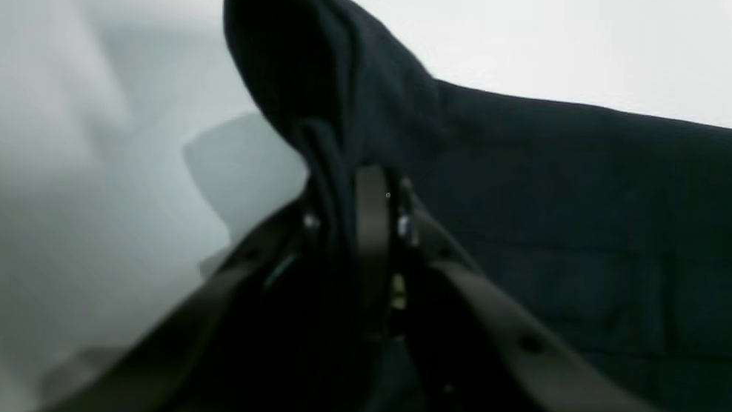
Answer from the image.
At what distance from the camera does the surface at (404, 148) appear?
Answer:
6.4 inches.
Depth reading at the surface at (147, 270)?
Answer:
Close to 7.2 inches.
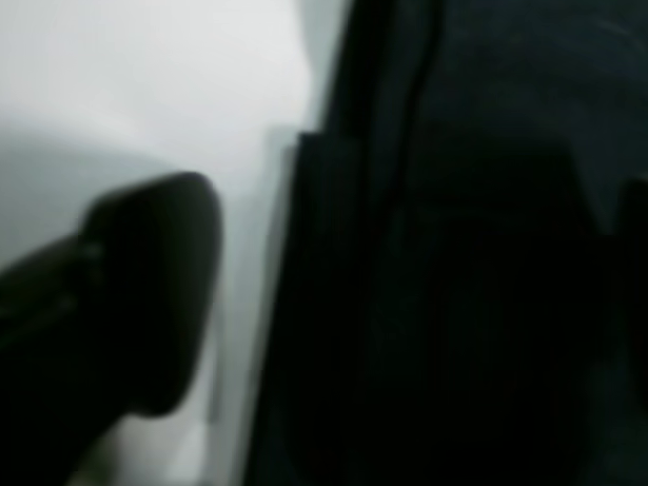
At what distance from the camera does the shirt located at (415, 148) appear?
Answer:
4.1 inches.
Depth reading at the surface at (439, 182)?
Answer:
Close to 4.1 inches.
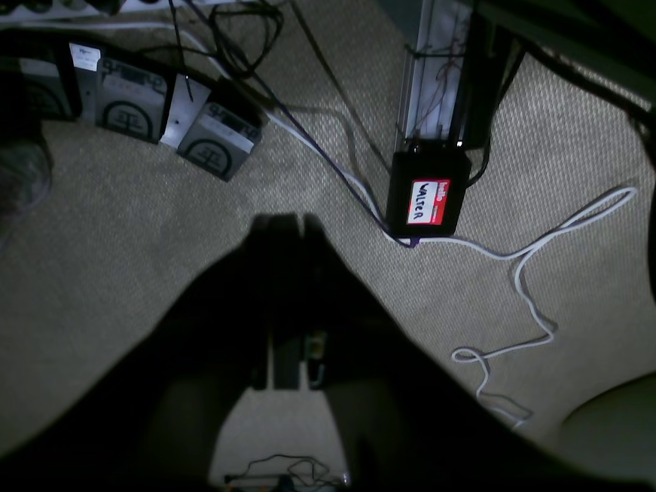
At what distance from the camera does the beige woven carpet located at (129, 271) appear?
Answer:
31.3 inches.
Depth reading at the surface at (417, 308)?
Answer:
Close to 36.1 inches.
